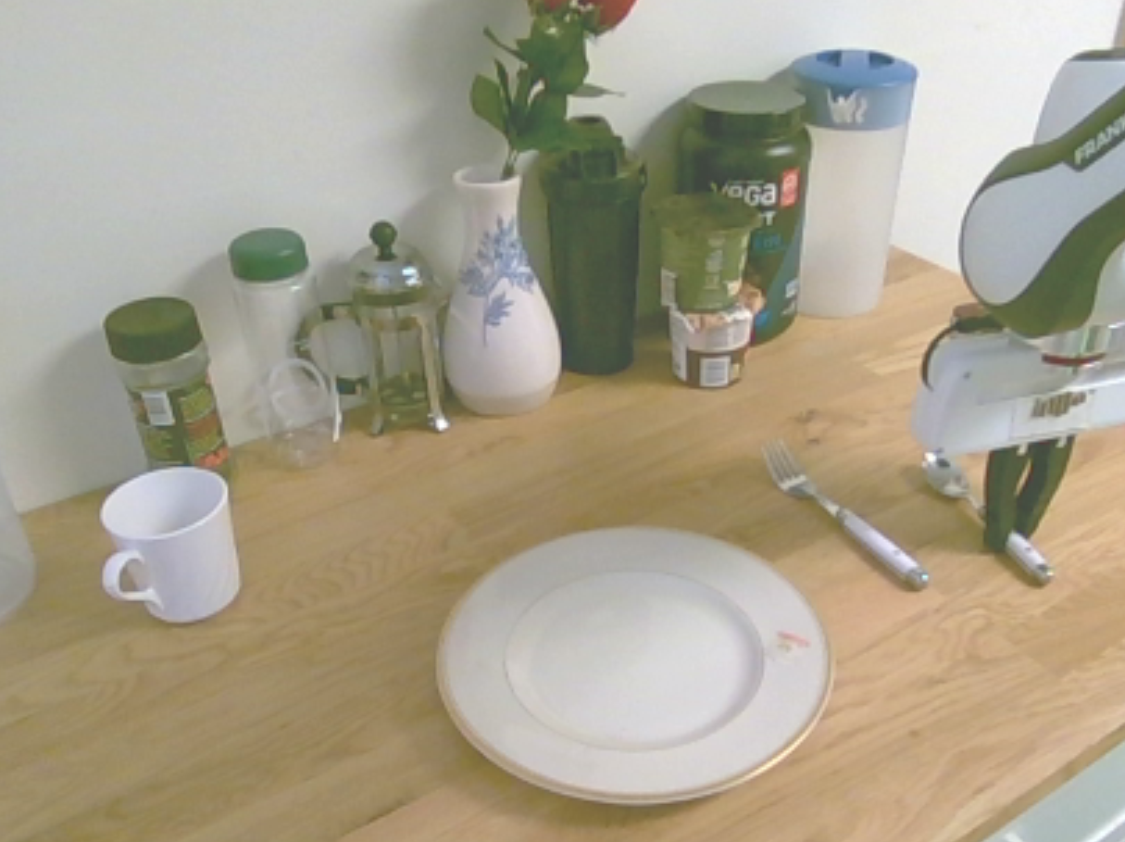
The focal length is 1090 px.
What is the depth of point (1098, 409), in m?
0.76
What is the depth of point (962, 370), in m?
0.71
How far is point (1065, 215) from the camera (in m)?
0.54
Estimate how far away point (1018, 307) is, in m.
0.58
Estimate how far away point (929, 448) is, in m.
0.74
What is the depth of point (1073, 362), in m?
0.72
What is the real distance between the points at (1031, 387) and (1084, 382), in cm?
4.3
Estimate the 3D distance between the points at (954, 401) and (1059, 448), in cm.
11.8
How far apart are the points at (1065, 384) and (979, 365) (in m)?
0.08
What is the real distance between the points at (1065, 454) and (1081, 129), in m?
0.31
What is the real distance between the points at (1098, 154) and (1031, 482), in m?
0.33
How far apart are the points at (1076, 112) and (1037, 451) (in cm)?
24.8
